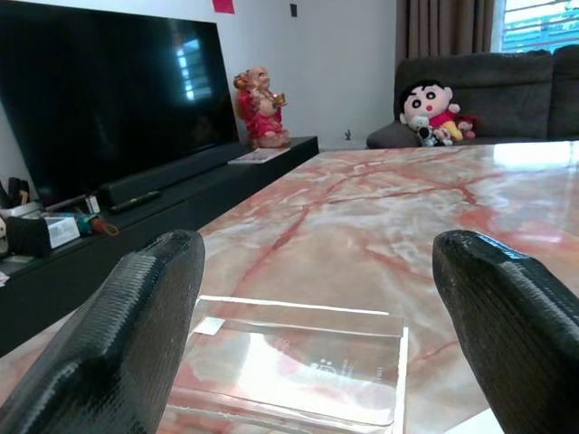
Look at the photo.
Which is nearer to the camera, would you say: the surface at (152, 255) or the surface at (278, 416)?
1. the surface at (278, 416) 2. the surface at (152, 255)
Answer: 2. the surface at (152, 255)
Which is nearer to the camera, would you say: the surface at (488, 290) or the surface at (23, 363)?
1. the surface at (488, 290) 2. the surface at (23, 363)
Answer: 1. the surface at (488, 290)
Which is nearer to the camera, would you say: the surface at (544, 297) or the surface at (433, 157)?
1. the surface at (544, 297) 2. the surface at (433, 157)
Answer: 1. the surface at (544, 297)
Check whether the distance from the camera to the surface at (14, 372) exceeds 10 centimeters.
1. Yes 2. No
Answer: 1. Yes
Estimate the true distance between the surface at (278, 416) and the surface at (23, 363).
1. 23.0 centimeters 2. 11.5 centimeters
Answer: 1. 23.0 centimeters
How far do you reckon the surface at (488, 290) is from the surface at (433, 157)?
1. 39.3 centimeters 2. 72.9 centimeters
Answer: 2. 72.9 centimeters
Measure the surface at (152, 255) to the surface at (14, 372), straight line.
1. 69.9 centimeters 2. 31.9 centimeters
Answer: 2. 31.9 centimeters
